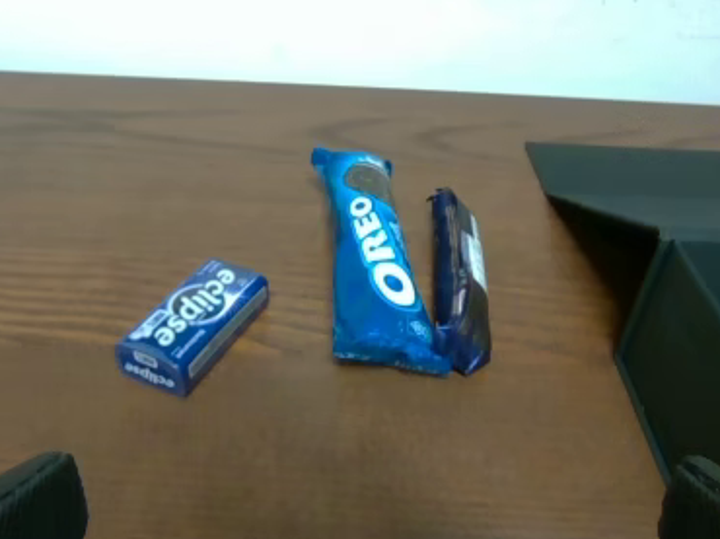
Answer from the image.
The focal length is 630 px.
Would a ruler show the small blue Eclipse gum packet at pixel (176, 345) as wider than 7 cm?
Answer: no
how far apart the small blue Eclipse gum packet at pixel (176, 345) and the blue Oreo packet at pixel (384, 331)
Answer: around 9.8 cm
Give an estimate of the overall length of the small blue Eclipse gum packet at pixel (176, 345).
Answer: around 7.8 cm
